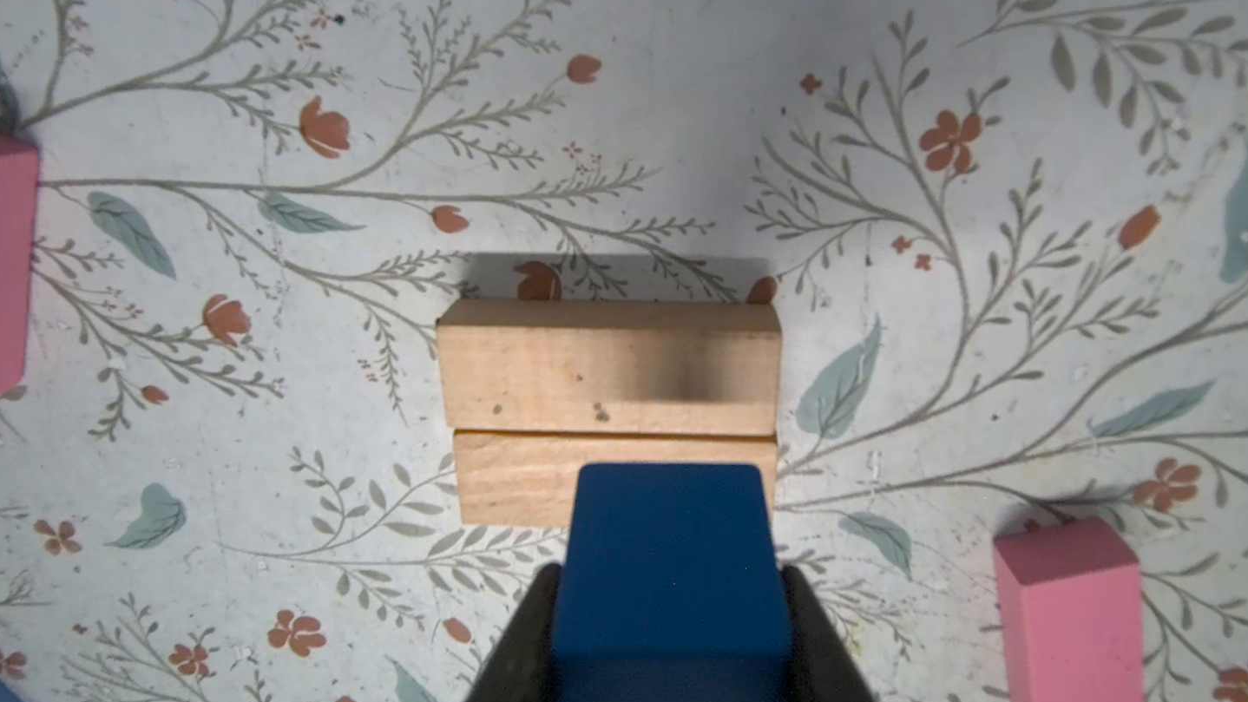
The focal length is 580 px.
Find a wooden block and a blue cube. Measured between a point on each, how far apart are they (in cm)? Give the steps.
Wooden block: pixel (596, 366), depth ≈ 12.8 cm
Blue cube: pixel (672, 619), depth ≈ 7.4 cm
Offset in the image plane ≈ 2.7 cm
Depth offset = 12.8 − 7.4 = 5.4 cm
Total distance = √(offset in the image plane² + depth offset²) = √(2.7² + 5.4²) = 6.0 cm
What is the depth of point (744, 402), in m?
0.130
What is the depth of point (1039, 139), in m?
0.126
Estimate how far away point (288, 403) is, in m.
0.149
